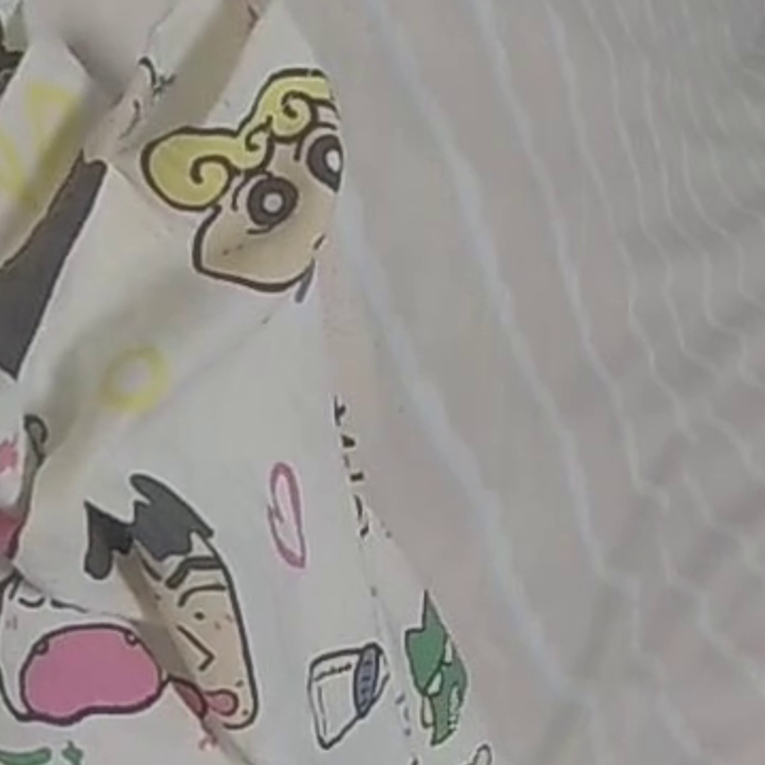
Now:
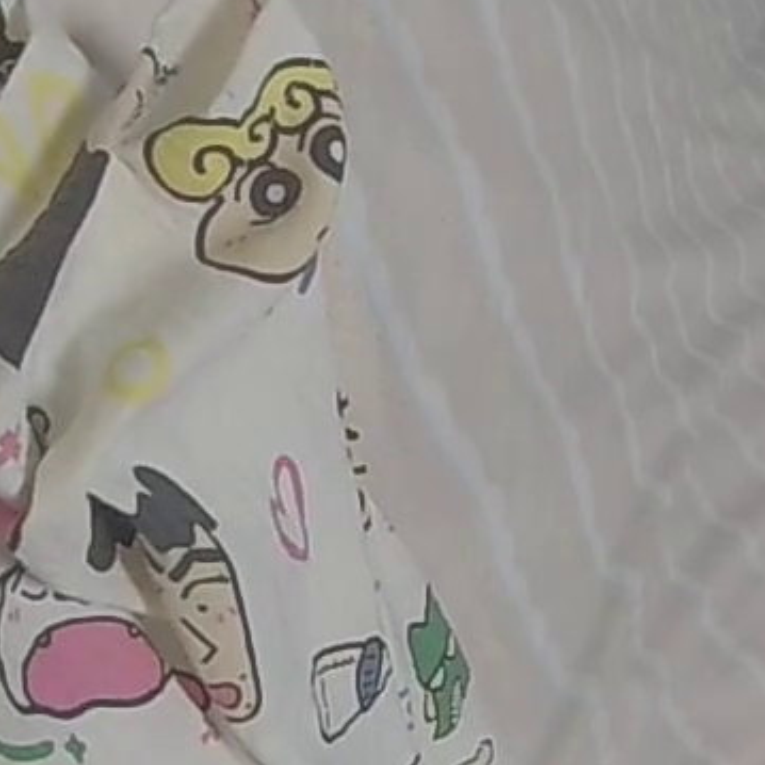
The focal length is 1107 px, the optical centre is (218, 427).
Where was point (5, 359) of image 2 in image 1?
[2, 368]
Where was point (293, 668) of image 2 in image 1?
[290, 674]
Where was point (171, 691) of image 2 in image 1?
[168, 698]
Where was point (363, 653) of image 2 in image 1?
[360, 659]
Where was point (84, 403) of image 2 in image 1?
[81, 412]
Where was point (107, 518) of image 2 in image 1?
[104, 526]
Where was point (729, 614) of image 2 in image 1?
[727, 618]
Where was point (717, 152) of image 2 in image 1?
[714, 156]
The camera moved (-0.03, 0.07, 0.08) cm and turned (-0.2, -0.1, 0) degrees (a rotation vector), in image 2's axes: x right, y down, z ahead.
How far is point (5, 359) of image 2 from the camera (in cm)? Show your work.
Same point in image 1: (2, 368)
Lens distortion: small
Without the rotation = (2, 368) rotated by (0.2, 0.1, 0) degrees = (4, 364)
Disparity in y = 364 - 359 = 5 px, too small to triangulate
Depth by eye ~ 14.7 cm
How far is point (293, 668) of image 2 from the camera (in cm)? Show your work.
Same point in image 1: (290, 674)
Lens distortion: small
Without the rotation = (290, 674) rotated by (0.2, 0.1, 0) degrees = (292, 670)
Disparity in y = 670 - 668 = 2 px, too small to triangulate
Depth by eye ~ 22.5 cm
